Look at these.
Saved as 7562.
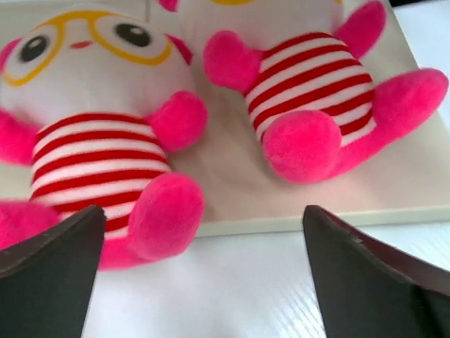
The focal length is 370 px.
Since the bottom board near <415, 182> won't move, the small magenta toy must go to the right in the image to meet it.
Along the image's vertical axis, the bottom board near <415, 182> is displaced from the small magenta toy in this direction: down.
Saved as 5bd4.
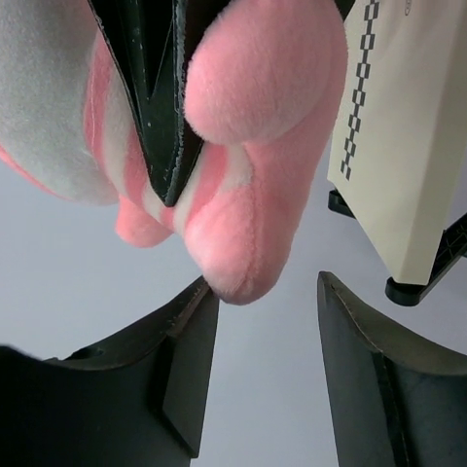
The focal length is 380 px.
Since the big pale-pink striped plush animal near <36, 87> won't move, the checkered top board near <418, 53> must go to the left in the image to meet it.
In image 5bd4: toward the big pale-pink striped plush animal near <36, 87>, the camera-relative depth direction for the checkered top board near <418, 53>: closer
